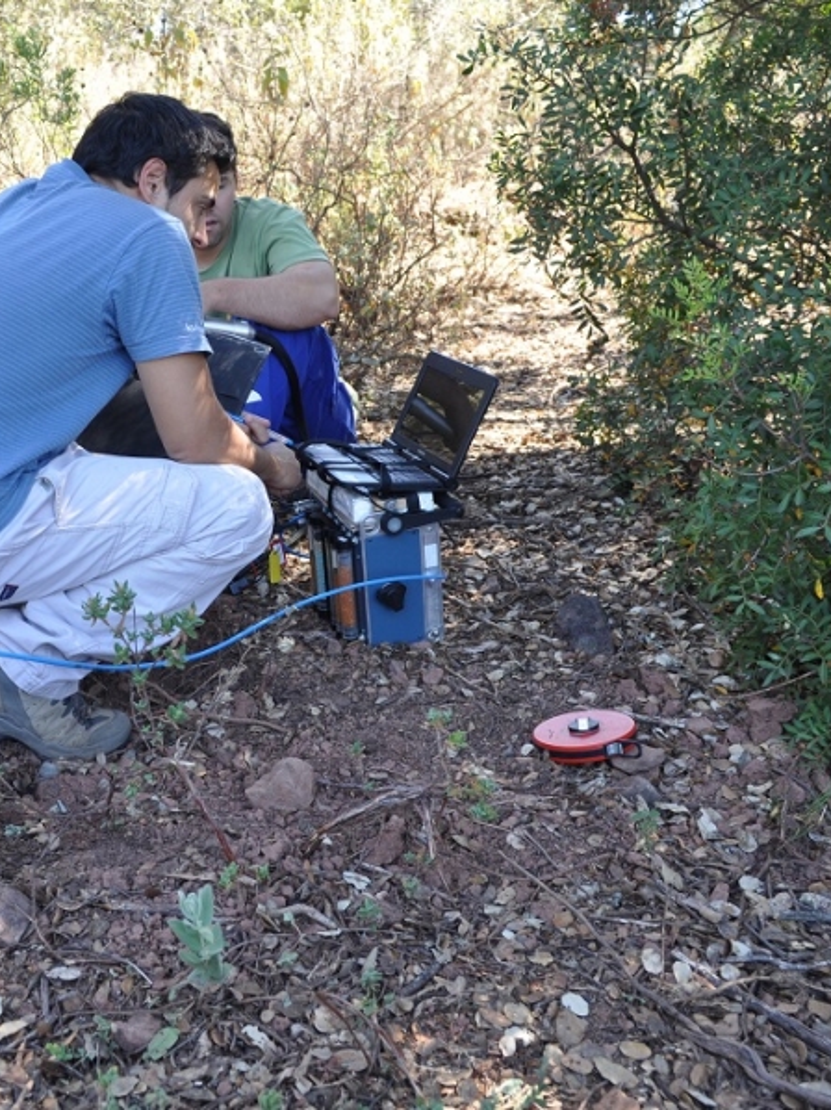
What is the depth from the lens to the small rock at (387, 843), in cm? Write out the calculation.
Opposite edges: (403, 817), (364, 862)
True size across the line of sight: about 11.5 cm
Apparent size = sqrt((403 - 364)^2 + (862 - 817)^2) = 60 px
Focal length: about 1340 px
Depth = focal length * true size / apparent size = 1340 * 11.5 / 60 = 256.8 cm
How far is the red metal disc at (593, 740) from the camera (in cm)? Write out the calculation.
Opposite edges: (532, 743), (636, 727)
True size across the line of sight: about 22.9 cm
Apparent size = sqrt((636 - 532)^2 + (743 - 727)^2) = 105 px
Depth = focal length * true size / apparent size = 1340 * 22.9 / 105 = 292.2 cm
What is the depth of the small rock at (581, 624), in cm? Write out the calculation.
Opposite edges: (585, 594), (585, 654)
True size across the line of sight: about 15.2 cm
Apparent size = 654 - 594 = 60 px
Depth = focal length * true size / apparent size = 1340 * 15.2 / 60 = 339.5 cm
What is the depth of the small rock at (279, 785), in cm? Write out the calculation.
Opposite edges: (244, 790), (314, 790)
True size across the line of sight: about 14.4 cm
Apparent size = 314 - 244 = 70 px
Depth = focal length * true size / apparent size = 1340 * 14.4 / 70 = 275.7 cm
